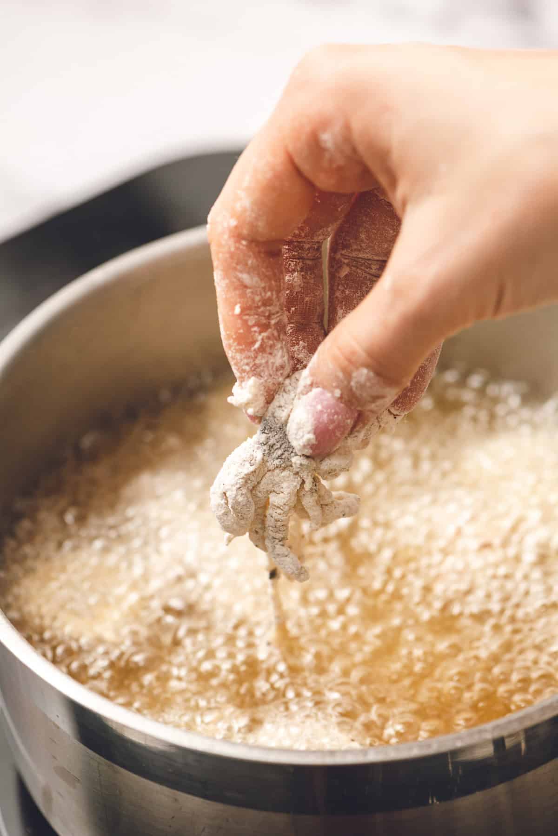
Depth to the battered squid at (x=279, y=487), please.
Approximately 36.1 centimetres.

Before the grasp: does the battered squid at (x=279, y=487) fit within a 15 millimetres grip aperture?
no

